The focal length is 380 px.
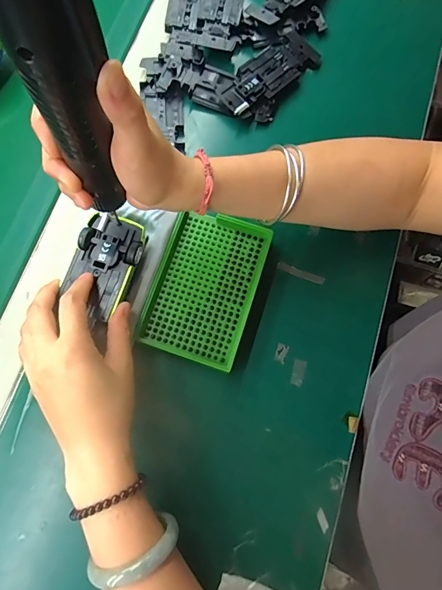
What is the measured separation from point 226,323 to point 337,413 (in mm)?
127

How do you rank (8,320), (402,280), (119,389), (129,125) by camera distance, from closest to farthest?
(129,125)
(119,389)
(8,320)
(402,280)

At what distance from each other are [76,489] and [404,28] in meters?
0.584

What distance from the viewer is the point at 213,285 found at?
35.9cm

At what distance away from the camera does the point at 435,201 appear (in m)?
0.306

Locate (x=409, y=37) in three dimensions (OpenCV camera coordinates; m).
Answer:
(0.225, -0.310, 0.462)

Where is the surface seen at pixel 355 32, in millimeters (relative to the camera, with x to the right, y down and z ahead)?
(156, -309, 449)

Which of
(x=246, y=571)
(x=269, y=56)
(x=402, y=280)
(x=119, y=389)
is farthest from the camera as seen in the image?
(x=402, y=280)

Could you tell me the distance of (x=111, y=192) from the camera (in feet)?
0.854

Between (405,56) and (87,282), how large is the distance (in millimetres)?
460

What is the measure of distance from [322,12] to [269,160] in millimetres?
284

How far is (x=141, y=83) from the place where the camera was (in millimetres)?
412

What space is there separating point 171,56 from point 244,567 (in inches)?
19.82

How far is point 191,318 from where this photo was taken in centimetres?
35.1

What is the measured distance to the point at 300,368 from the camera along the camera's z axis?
13.87 inches

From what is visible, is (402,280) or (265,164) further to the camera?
(402,280)

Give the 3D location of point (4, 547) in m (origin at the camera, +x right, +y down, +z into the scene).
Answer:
(-0.179, 0.207, 0.311)

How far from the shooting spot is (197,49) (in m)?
0.425

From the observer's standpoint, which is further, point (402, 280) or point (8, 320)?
point (402, 280)

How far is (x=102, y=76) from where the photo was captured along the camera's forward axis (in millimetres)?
171

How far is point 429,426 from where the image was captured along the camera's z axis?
0.236 m

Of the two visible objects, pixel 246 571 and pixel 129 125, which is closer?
pixel 129 125

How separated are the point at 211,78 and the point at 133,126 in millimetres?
269
